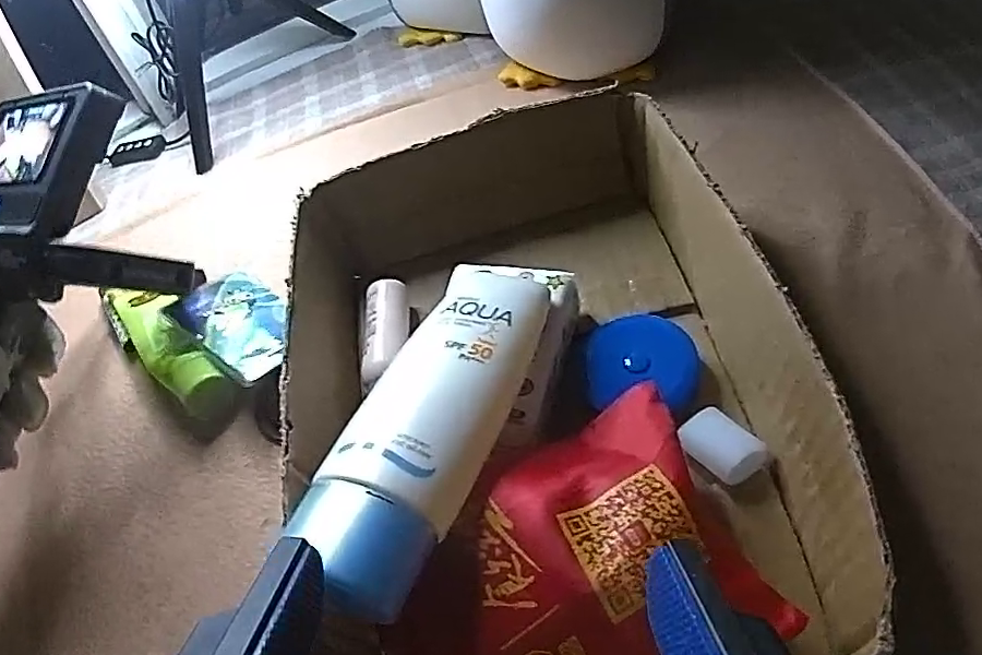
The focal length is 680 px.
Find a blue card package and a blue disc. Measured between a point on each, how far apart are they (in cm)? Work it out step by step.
Blue card package: pixel (234, 317), depth ≈ 33.7 cm
Blue disc: pixel (627, 352), depth ≈ 26.0 cm
Offset across the image ≈ 18.9 cm
Depth offset = 33.7 - 26.0 = 7.7 cm
Distance = √(offset across the image² + depth offset²) = √(18.9² + 7.7²) = 20.4 cm
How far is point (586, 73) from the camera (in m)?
0.382
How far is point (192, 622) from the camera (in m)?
0.261
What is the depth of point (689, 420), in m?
0.239
